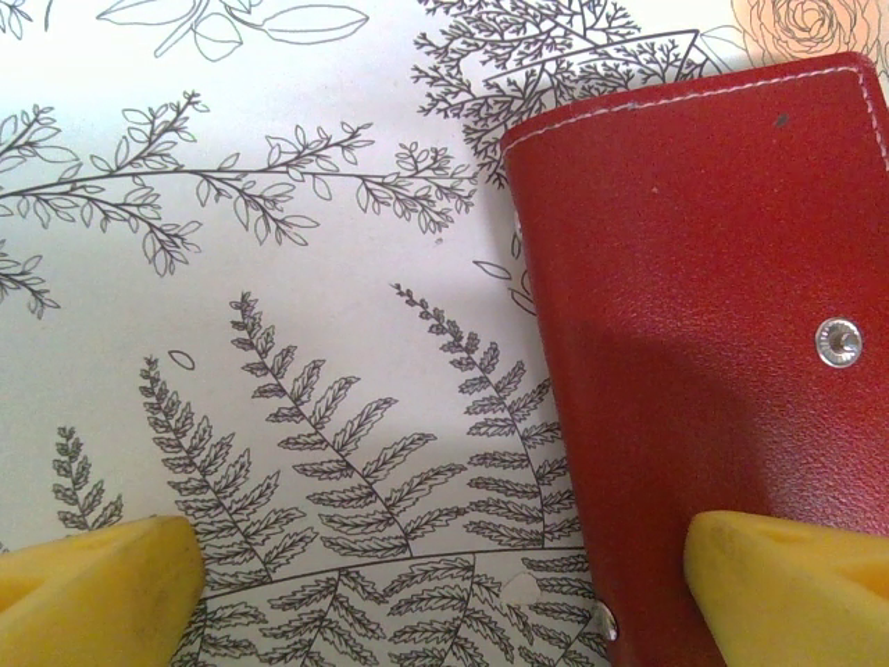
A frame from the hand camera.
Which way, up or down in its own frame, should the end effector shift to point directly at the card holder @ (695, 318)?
up
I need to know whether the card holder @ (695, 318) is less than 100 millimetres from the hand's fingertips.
yes
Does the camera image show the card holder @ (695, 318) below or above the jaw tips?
above
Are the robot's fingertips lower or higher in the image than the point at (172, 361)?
lower
